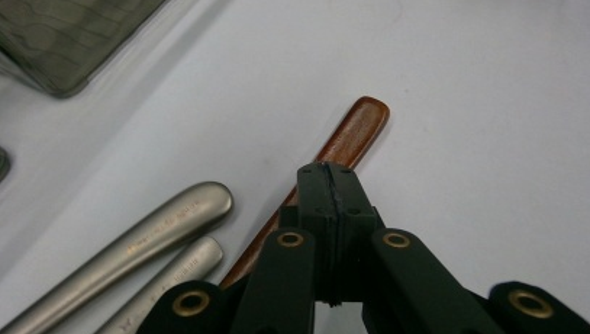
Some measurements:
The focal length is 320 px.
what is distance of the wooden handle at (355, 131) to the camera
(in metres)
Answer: I'd estimate 0.133 metres.
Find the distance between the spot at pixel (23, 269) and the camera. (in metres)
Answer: 0.112 metres.
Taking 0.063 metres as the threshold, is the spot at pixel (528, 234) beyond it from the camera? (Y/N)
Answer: Y
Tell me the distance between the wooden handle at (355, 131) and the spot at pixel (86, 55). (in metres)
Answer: Somewhere around 0.125 metres.
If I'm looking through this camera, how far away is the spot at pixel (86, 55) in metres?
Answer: Depth: 0.141 metres.
